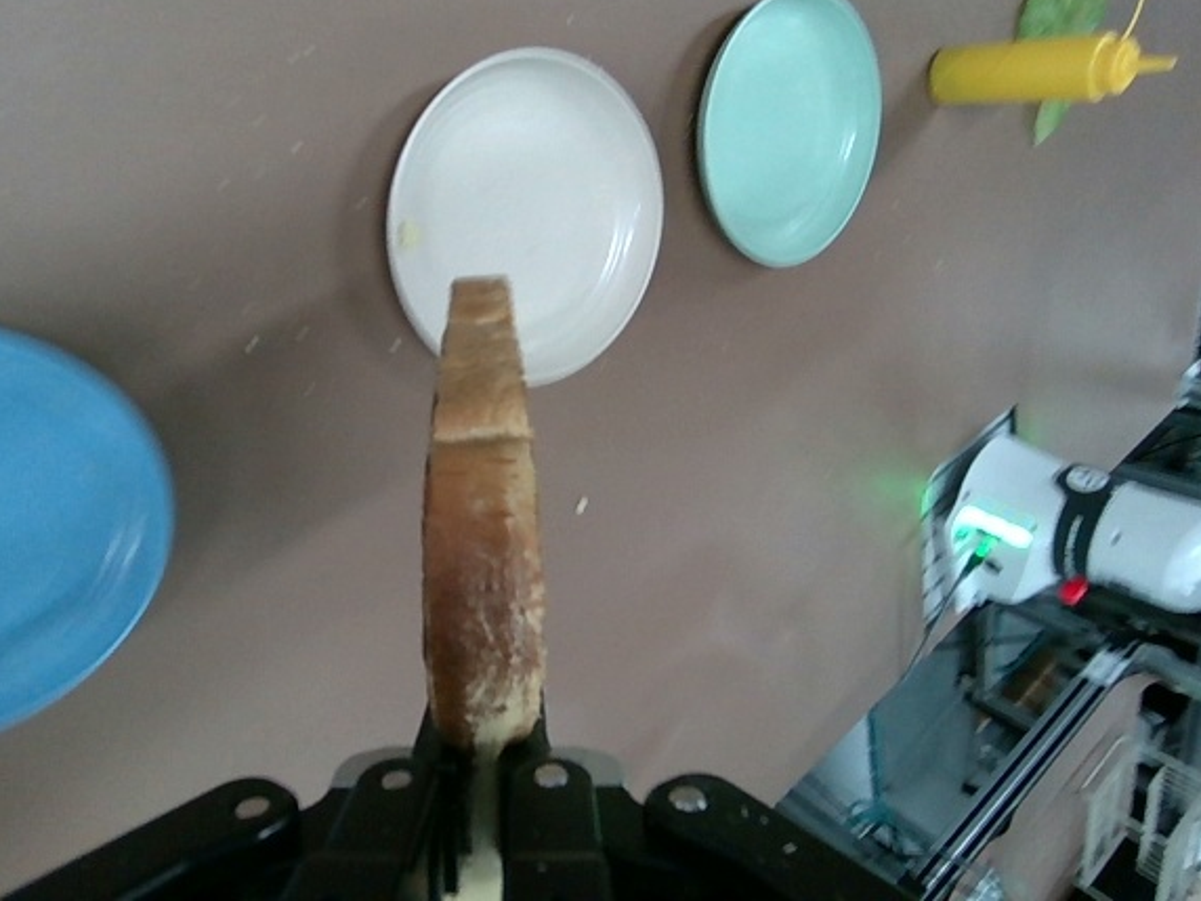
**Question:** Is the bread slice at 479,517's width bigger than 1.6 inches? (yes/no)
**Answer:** no

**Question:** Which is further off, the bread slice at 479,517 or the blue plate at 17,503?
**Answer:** the blue plate

